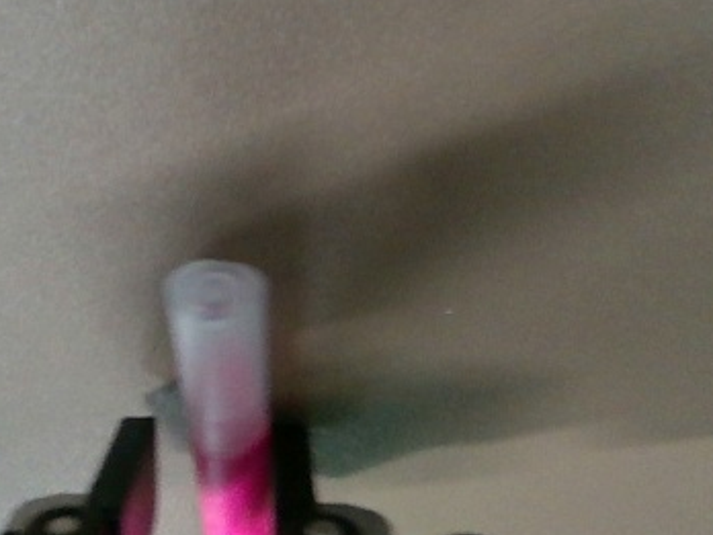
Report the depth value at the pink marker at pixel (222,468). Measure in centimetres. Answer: 14.3 cm
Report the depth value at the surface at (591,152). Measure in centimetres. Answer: 10.9 cm
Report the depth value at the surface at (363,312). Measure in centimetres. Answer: 13.4 cm
